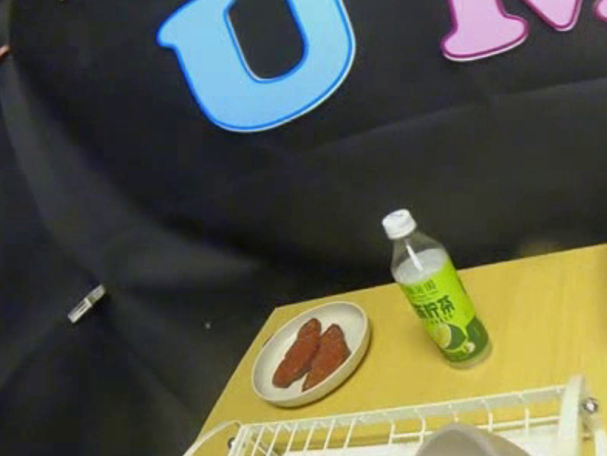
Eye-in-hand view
Please tell me whether the spot at column 369, row 207 or the spot at column 445, row 93 is farther from the camera.
spot at column 369, row 207
Please tell me whether the spot at column 422, row 241 or the spot at column 156, row 356 is farther from the camera.
spot at column 156, row 356
Please tell me whether the spot at column 524, row 365 or the spot at column 314, row 342 is farther from the camera.
spot at column 314, row 342
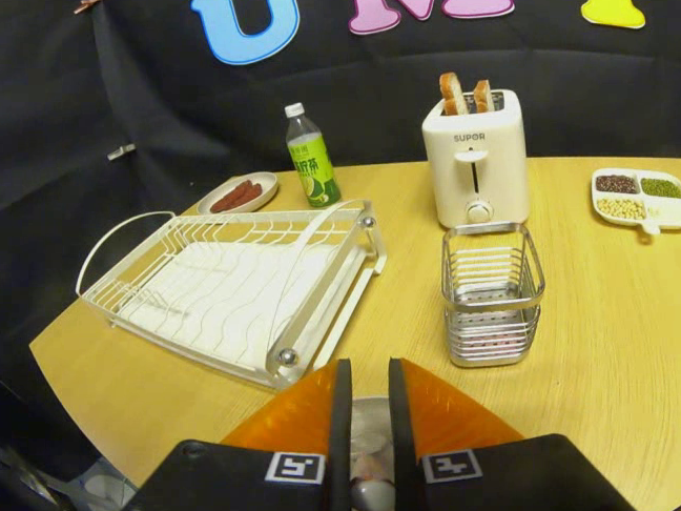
Please tell me whether the toaster at column 476, row 159 or the dish rack at column 239, row 285 is farther from the camera.
dish rack
Please tell me whether the spot at column 408, row 291 or the round pale wooden desk at column 638, row 338 is farther from the camera.
spot at column 408, row 291
Please tell me whether the spot at column 583, row 35 or the spot at column 218, row 192 is farther from the camera.
spot at column 218, row 192
